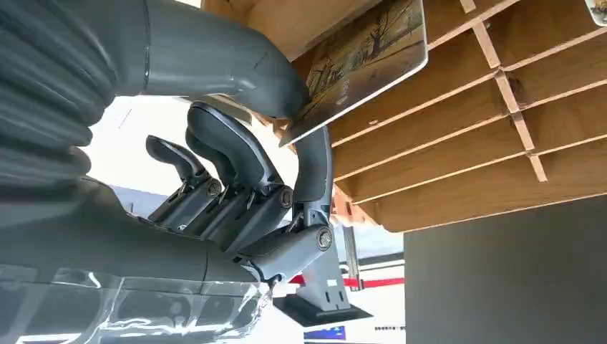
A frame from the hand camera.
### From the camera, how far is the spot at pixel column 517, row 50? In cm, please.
Approx. 11.6 cm.

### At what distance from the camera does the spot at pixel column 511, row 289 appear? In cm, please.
Approx. 21.9 cm.

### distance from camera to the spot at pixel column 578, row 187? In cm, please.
Approx. 15.0 cm.

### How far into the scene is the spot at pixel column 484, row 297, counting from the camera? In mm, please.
Approx. 228 mm.

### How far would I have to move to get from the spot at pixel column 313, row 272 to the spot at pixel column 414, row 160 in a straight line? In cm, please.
Approx. 141.4 cm.

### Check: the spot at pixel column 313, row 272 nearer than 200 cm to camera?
Yes.

